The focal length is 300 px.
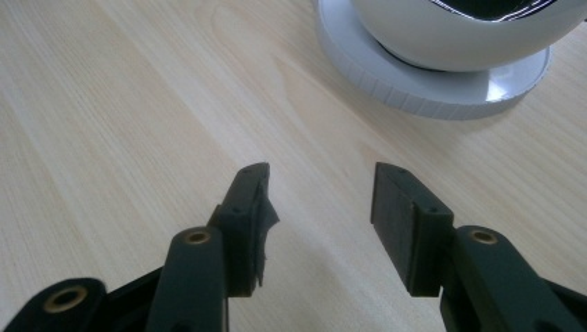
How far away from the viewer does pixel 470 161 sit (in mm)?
179

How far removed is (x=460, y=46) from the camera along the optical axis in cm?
14.6

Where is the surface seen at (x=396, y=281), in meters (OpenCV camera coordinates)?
(0.050, 0.056, 0.144)

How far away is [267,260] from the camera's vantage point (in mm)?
145

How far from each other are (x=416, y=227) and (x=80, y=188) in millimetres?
163

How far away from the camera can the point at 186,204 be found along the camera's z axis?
0.156m

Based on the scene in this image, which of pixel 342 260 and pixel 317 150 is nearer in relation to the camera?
pixel 342 260

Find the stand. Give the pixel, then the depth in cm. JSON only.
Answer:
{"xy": [431, 83], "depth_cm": 18.6}

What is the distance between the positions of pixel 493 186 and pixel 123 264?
0.658 feet

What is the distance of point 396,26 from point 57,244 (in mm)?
201

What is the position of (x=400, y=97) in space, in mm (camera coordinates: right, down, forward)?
(67, -42, 186)

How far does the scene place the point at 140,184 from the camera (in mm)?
159

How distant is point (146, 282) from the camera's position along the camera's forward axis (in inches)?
2.58

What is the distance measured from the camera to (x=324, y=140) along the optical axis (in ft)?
0.587

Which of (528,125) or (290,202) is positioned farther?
(528,125)

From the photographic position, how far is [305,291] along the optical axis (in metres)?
0.140

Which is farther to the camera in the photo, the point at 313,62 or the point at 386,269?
the point at 313,62

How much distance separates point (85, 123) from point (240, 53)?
10.5 centimetres
